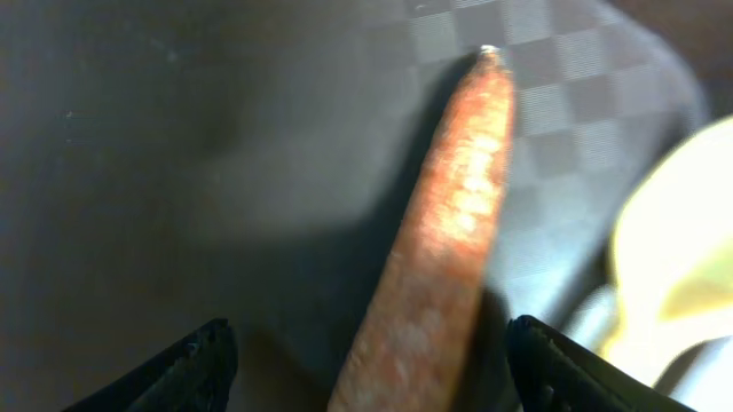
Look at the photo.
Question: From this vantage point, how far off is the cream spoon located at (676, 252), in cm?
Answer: Roughly 9.5 cm.

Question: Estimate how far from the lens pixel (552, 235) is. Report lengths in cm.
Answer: Depth: 10.1 cm.

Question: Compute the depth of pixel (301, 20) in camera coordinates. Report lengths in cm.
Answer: 10.4 cm or so.

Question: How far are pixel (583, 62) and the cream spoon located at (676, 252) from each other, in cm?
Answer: Close to 5.6 cm.

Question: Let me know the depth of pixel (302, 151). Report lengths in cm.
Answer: Close to 10.4 cm.

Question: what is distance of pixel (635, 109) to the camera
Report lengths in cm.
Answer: Estimated at 10.0 cm.

